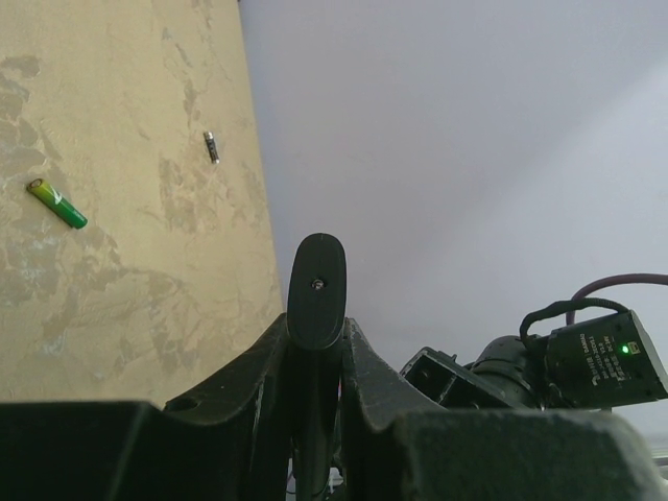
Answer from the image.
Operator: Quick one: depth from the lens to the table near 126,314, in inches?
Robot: Maybe 13.3 inches.
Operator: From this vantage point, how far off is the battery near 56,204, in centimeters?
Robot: Around 27.1 centimeters.
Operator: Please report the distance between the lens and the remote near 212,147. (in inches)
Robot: 21.8 inches.
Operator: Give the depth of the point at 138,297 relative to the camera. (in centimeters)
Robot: About 35.7 centimeters.
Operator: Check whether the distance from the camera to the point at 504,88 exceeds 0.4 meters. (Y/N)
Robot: Y.
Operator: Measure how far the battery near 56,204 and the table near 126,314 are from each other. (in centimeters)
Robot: Around 10.9 centimeters, point to point.
